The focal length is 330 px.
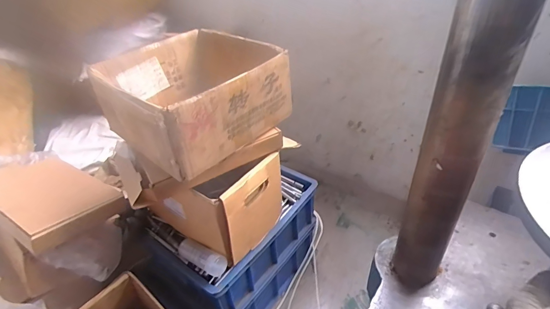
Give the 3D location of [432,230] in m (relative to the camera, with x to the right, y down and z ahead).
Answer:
(0.198, 0.095, 0.417)

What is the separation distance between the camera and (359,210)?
1174 millimetres

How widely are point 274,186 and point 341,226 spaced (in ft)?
1.64

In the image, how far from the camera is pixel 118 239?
0.71m

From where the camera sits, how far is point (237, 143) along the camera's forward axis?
0.61m

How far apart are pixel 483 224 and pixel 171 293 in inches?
30.68

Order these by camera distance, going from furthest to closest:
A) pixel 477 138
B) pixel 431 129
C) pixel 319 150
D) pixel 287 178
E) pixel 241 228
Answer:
1. pixel 319 150
2. pixel 287 178
3. pixel 241 228
4. pixel 431 129
5. pixel 477 138

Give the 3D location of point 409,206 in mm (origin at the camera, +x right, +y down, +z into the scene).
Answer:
(173, 67, 428)

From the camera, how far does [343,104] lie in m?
1.11

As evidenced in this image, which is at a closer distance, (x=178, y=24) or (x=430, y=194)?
(x=430, y=194)

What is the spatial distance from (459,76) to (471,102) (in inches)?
1.09

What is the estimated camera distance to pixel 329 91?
111.4cm

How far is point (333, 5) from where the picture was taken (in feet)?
3.17

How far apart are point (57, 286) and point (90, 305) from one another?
0.10 m

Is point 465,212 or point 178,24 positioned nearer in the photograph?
point 465,212

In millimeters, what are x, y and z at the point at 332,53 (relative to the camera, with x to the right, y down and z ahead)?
(178, -312, 1032)

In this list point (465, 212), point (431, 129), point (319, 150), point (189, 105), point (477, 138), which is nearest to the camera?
point (477, 138)

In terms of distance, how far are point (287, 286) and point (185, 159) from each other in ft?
1.92

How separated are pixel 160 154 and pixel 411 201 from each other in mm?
392

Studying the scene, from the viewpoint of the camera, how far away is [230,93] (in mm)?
541

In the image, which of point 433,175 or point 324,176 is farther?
point 324,176

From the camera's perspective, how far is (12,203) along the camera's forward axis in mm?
637

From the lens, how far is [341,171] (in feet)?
4.14
